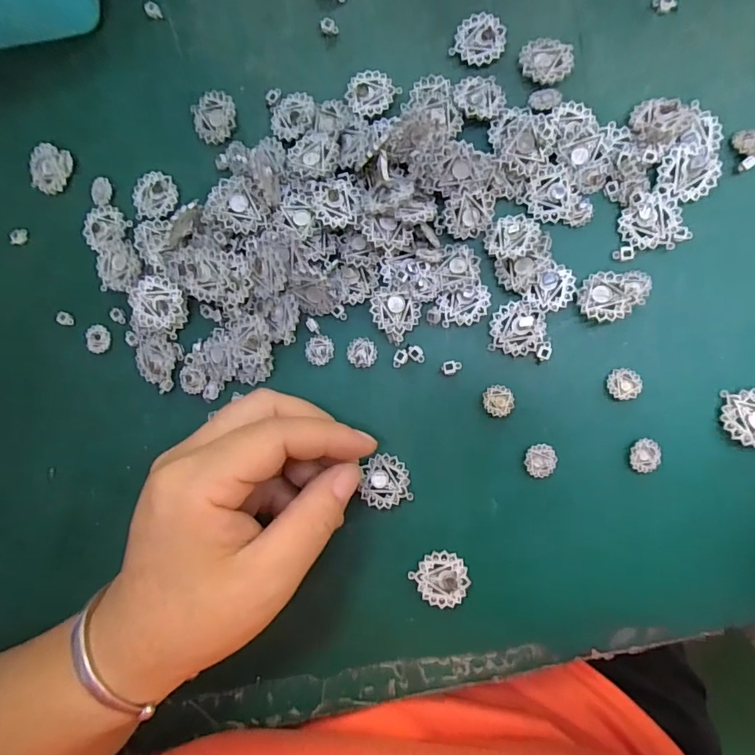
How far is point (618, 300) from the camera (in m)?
0.20
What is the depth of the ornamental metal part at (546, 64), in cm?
21.3
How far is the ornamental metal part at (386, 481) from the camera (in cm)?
21.7
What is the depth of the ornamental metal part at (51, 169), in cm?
24.4
